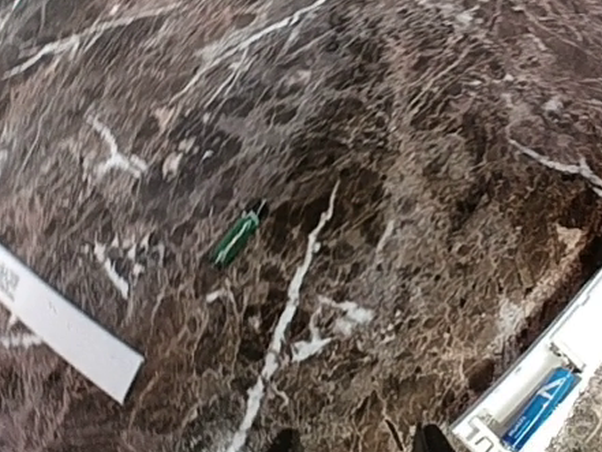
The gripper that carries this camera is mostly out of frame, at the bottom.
> gripper has to go left to reach the green battery near (231,245)?
(1) Yes
(2) No
1
> Whether the blue battery near (561,380) is to the gripper's right.
(1) No
(2) Yes
2
> Is the gripper to the left of the thin white strip near (85,346) in the image?
(1) No
(2) Yes
1
> If the gripper moves 190 mm in the direction it points, is it still short of the thin white strip near (85,346), or not?
(1) No
(2) Yes
1
> Would the gripper still be short of the blue battery near (561,380) after advancing 100 mm in the direction it points?
(1) No
(2) Yes
1
